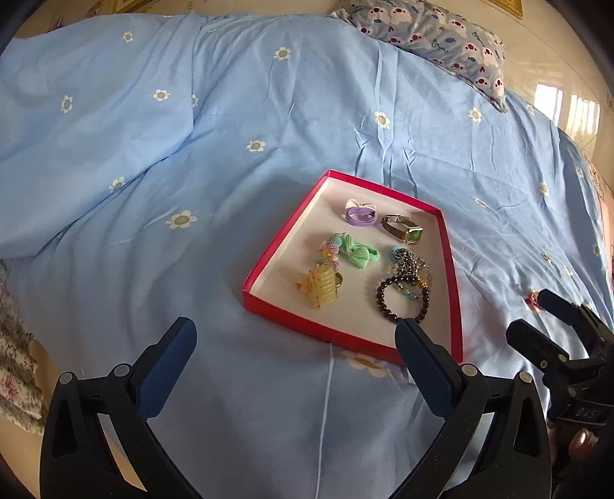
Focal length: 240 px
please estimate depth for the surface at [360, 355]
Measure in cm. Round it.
18 cm

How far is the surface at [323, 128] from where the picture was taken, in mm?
526 mm

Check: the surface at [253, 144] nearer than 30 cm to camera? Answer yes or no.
No

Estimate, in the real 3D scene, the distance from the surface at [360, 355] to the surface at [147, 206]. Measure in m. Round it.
0.40 m

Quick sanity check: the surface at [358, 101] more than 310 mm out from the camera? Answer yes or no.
Yes

